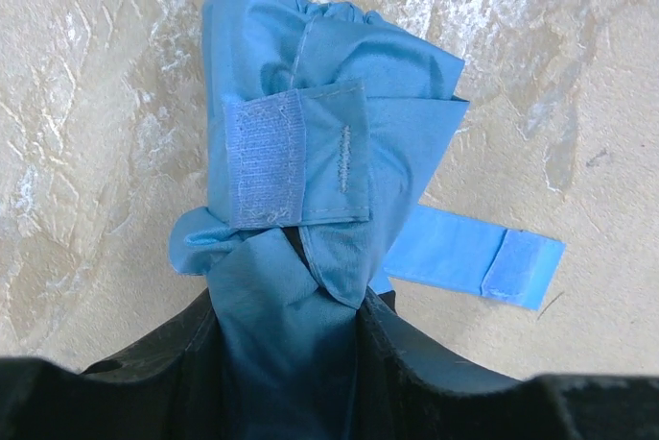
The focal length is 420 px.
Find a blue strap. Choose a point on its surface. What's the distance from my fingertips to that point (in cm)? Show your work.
Where the fingertips would meet: pixel (291, 310), depth ≈ 14.8 cm
Blue strap: pixel (459, 254), depth ≈ 16.7 cm
Forward = object depth − fingertip depth = 16.7 − 14.8 = 1.9 cm
Right of the fingertips ≈ 6.7 cm
Down from the fingertips ≈ -1.9 cm
Straight-line distance = √(forward² + right² + down²) = √(1.9² + 6.7² + (-1.9)²) = 7.2 cm
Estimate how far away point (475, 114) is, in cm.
15.2
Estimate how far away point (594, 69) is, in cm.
15.4
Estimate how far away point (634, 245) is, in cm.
17.7
